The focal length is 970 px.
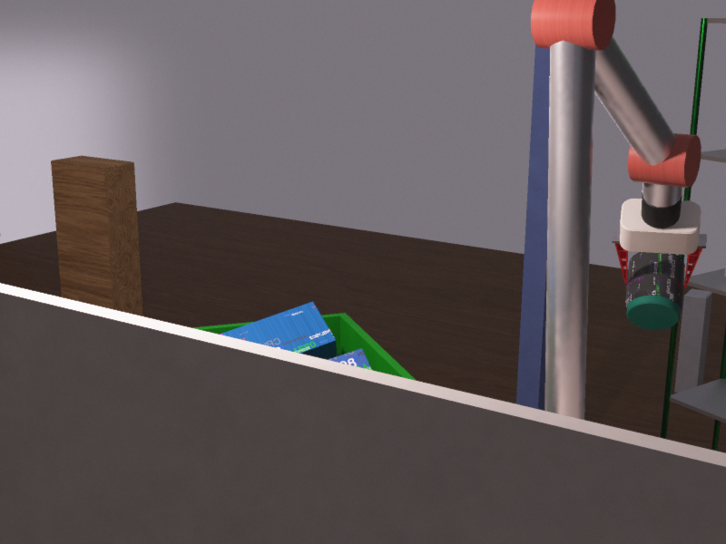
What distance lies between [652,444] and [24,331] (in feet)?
2.02

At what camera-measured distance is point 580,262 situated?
3.923 feet

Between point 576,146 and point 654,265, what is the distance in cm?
43.8

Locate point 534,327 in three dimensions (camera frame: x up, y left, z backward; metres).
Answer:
(-0.168, -0.518, -2.927)

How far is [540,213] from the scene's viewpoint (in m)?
2.83

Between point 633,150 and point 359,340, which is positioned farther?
point 359,340

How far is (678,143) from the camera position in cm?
125.0

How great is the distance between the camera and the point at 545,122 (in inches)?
108.83

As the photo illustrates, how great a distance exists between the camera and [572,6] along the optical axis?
1083mm

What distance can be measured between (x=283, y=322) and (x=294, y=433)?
656 millimetres

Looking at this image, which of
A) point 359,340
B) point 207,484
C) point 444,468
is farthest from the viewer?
point 359,340

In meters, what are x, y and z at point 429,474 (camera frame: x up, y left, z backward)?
(-0.153, -0.050, -0.735)

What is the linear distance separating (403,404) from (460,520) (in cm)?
9.7

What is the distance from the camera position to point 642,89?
1186mm

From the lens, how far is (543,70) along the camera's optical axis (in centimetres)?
273.4

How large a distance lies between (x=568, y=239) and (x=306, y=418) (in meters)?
0.52

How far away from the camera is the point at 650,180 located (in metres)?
1.28

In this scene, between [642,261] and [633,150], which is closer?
[633,150]

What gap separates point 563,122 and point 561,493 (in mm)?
574

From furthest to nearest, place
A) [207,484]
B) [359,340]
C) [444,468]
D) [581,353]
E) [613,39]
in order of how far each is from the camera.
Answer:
[359,340], [581,353], [613,39], [207,484], [444,468]

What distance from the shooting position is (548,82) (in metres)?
2.73

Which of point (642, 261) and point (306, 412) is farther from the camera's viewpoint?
point (642, 261)

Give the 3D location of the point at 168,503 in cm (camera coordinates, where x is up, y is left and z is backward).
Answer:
(-21.5, 18.1, -90.1)
